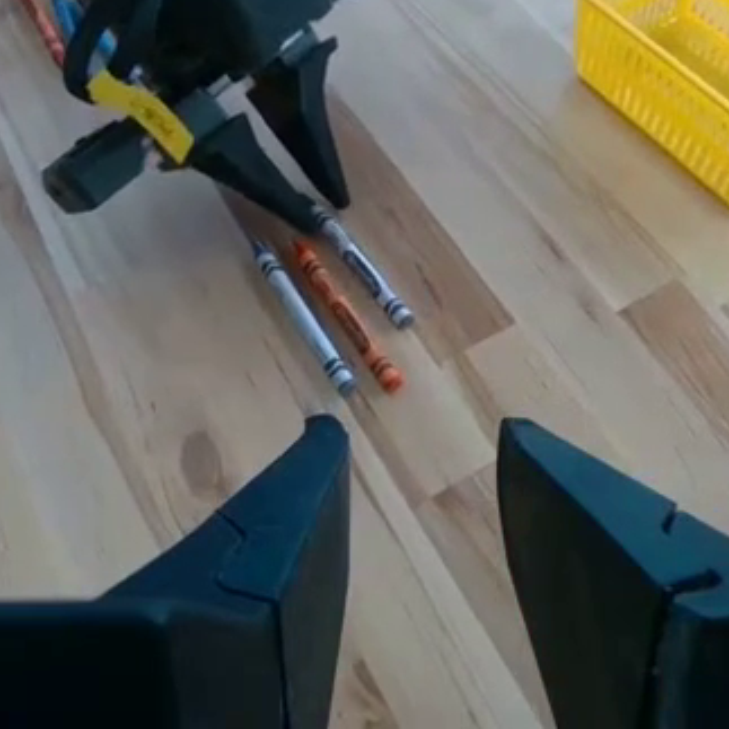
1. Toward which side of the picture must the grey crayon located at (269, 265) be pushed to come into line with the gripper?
Right.
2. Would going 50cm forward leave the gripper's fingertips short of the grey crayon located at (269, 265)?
No.
